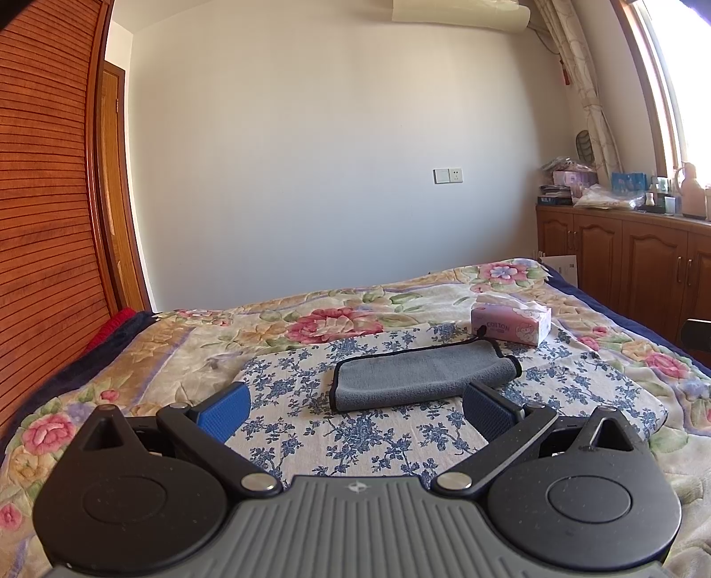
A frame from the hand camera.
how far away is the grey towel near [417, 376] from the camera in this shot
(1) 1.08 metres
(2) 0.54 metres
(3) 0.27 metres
2
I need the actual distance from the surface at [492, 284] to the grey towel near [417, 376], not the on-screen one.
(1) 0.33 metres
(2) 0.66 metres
2
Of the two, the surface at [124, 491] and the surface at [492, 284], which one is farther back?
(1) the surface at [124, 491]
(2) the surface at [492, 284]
2
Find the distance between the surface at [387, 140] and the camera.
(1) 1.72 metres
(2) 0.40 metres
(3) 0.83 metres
1
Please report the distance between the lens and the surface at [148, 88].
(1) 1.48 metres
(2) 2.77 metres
1
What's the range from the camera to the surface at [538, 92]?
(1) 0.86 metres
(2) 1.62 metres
2
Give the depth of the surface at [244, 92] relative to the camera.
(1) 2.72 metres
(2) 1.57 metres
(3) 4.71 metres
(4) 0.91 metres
2
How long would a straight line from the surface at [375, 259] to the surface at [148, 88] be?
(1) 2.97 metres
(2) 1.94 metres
2
